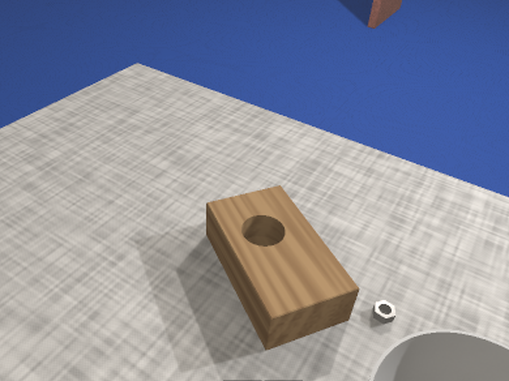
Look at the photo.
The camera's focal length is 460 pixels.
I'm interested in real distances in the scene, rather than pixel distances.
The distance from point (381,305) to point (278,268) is 6 cm.
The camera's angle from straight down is 51 deg.
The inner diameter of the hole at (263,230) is 2 cm.
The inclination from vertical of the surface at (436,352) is 16 deg.
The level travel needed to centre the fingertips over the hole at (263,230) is 10 cm.
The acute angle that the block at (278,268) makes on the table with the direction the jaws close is 67 deg.
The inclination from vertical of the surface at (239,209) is 90 deg.
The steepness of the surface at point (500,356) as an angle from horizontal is 82 deg.
